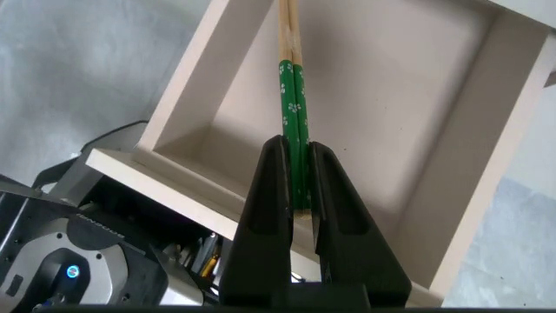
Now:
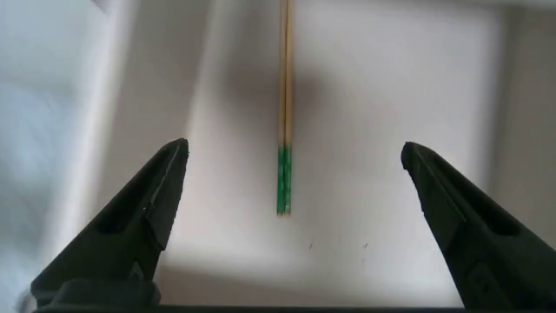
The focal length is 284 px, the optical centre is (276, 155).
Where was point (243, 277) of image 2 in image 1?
[260, 146]
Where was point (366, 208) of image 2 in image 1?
[354, 125]
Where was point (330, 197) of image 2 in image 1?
[332, 111]
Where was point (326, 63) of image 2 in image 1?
[357, 22]
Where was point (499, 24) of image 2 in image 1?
[482, 27]
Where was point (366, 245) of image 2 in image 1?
[346, 148]
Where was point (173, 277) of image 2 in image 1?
[214, 133]
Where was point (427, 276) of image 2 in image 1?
[381, 180]
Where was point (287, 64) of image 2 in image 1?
[330, 15]
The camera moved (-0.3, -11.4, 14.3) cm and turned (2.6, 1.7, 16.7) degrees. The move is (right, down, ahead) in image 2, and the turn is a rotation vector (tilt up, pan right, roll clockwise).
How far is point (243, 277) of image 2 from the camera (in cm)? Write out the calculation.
Match in image 1: (260, 146)
Lens distortion: small
Without the rotation = (260, 146) rotated by (-2.6, -1.7, -16.7) degrees = (252, 165)
Shift in y = 165 - 277 = -112 px
Pixels from centre = 165 - 155 = 10 px
Depth = (focal length · move down - pixels from centre · move ahead) / shift = (284 · (-11.4) - 10 · 14.3) / (-112) = (-3237.6 - 143) / (-112) = -3380.6 / (-112) = 30.2 cm
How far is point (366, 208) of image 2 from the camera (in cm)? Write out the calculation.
Match in image 1: (354, 125)
Lens distortion: small
Without the rotation = (354, 125) rotated by (-2.6, -1.7, -16.7) degrees = (335, 118)
Shift in y = 118 - 208 = -90 px
Pixels from centre = 118 - 155 = -37 px
Depth = (focal length · move down - pixels from centre · move ahead) / shift = (284 · (-11.4) - (-37) · 14.3) / (-90) = (-3237.6 - (-529.1)) / (-90) = -2708.5 / (-90) = 30.1 cm
